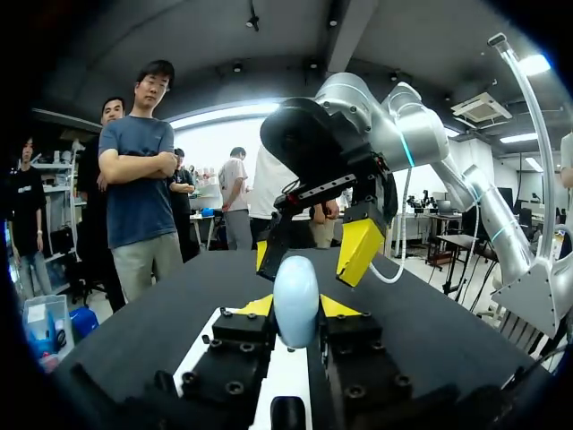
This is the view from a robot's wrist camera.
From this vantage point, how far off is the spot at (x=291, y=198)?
The spot at (x=291, y=198) sits about 209 mm away.
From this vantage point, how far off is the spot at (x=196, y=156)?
The spot at (x=196, y=156) sits about 2981 mm away.
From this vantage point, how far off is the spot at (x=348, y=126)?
The spot at (x=348, y=126) sits about 186 mm away.
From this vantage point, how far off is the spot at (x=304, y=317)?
The spot at (x=304, y=317) sits about 92 mm away.
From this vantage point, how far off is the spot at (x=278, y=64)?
The spot at (x=278, y=64) sits about 2240 mm away.
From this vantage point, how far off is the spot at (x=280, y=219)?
The spot at (x=280, y=219) sits about 204 mm away.
